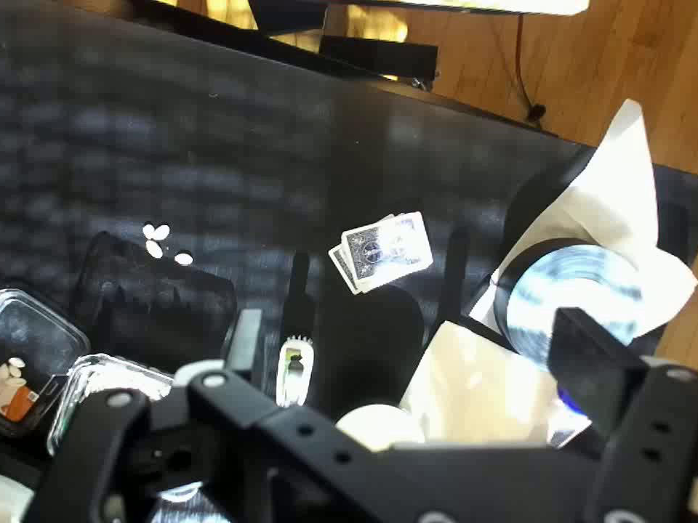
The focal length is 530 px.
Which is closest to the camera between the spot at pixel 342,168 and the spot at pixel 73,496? the spot at pixel 73,496
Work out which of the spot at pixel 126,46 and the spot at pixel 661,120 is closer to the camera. the spot at pixel 126,46
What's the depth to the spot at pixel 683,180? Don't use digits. twenty-five inches
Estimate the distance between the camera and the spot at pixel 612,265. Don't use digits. twenty-three inches
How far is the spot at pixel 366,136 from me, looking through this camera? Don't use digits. twenty-four inches
